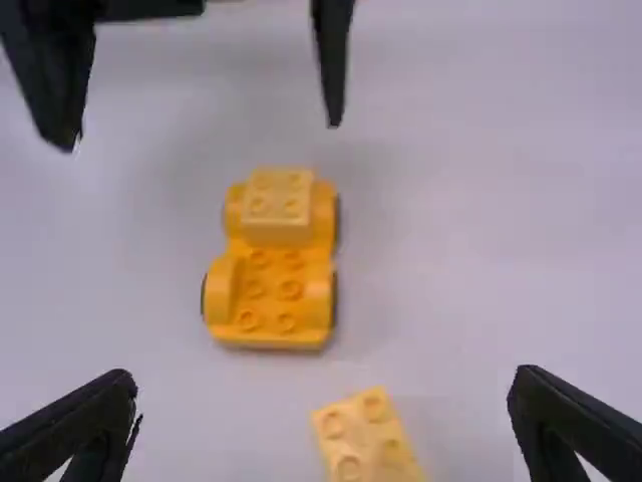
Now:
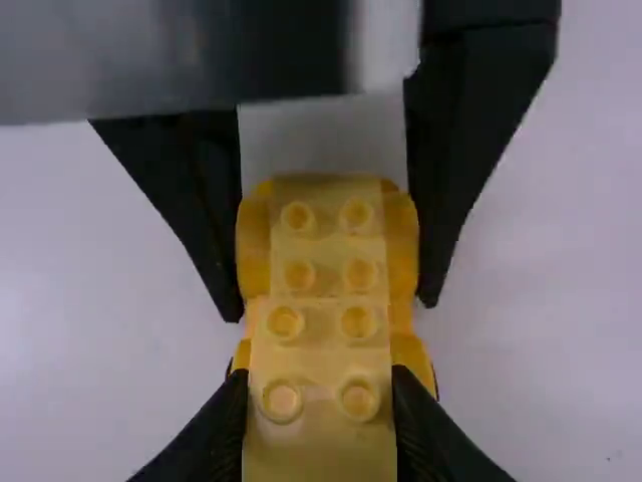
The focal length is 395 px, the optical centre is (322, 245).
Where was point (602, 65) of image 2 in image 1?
[433, 136]
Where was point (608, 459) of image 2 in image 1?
[441, 354]
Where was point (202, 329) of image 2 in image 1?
[168, 297]
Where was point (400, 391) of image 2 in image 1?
on the gripper
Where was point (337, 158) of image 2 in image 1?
hidden
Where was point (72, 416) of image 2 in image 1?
[71, 357]
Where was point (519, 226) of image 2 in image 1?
[382, 225]
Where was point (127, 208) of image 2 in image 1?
[122, 229]
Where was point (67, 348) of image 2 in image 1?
[71, 315]
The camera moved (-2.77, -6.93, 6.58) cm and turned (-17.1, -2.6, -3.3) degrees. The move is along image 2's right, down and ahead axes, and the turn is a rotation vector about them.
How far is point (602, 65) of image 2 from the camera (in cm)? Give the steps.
Same point in image 1: (433, 136)
Lens distortion: small
With the camera's turn undone = (433, 136) rotated by (17.1, 2.6, 3.3) degrees = (481, -1)
Shift in x = 481 - 602 = -121 px
Pixels from centre = 481 - 322 = 159 px
Depth = (focal length * move right - pixels from centre * move ahead) / shift = (395 * (-2.77) - 159 * 6.58) / (-121) = (-1094.15 - 1046.22) / (-121) = -2140.37 / (-121) = 17.7 cm
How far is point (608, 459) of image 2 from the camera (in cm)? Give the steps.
Same point in image 1: (441, 354)
Lens distortion: small
With the camera's turn undone = (441, 354) rotated by (17.1, 2.6, 3.3) degrees = (453, 241)
Shift in y = 241 - 459 = -218 px
Pixels from centre = 241 - 245 = -4 px
Depth = (focal length * move down - pixels from centre * move ahead) / shift = (395 * (-6.93) - (-4) * 6.58) / (-218) = (-2737.35 - (-26.32)) / (-218) = -2711.03 / (-218) = 12.4 cm
